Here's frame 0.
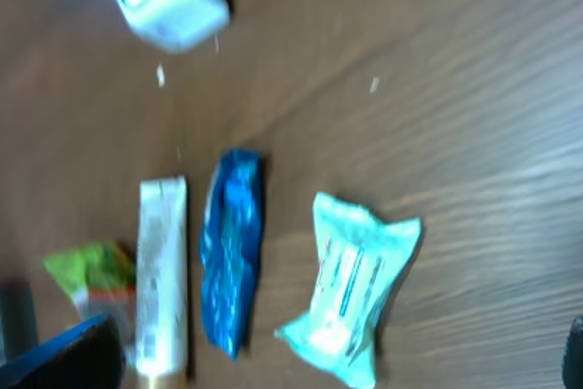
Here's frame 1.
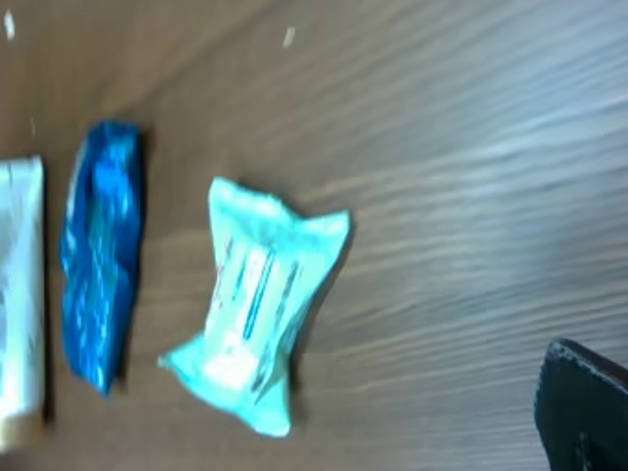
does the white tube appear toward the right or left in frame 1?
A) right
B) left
B
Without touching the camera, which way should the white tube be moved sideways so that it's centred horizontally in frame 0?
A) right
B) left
A
